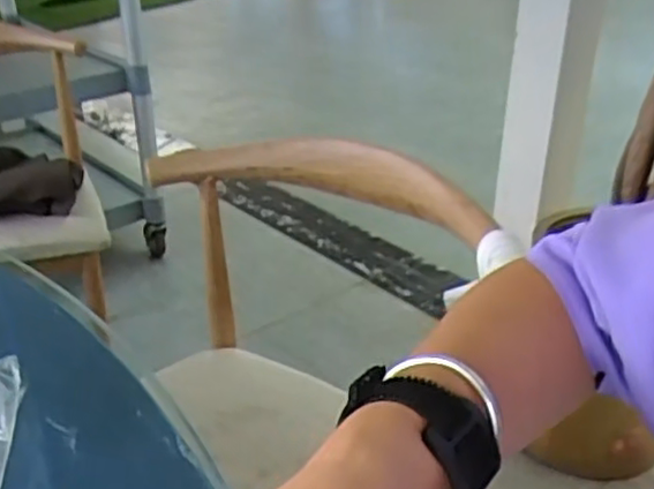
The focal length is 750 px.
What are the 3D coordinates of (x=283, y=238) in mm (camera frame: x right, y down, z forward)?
(-125, -17, 2127)

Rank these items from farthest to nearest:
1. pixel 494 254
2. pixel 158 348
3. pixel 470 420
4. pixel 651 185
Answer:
pixel 158 348 > pixel 651 185 > pixel 494 254 > pixel 470 420

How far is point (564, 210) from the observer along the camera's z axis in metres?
1.416

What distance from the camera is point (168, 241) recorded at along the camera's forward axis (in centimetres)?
209.2

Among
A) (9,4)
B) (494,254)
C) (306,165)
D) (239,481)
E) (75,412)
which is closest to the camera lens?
(75,412)

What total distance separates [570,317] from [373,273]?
1.603 m

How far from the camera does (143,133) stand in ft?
5.878

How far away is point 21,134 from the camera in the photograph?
2.586 metres

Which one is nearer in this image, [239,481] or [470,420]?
[470,420]

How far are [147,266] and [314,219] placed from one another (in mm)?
511

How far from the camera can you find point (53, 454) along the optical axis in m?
0.389

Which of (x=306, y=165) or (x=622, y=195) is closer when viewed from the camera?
(x=306, y=165)

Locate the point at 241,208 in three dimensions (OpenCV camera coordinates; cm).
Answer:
(-26.1, -11.0, 228.0)

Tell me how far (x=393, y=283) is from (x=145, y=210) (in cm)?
69.5

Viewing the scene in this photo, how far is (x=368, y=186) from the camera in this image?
843 mm

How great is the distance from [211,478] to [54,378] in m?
0.128

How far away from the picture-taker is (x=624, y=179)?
1199mm

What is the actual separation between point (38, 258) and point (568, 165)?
95.3 centimetres

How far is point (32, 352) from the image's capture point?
1.525 ft

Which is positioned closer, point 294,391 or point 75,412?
point 75,412

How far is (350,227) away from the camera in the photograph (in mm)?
2228

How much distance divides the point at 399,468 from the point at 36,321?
1.124 feet

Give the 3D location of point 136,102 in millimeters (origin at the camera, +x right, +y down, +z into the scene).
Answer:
(-455, -340, 1782)
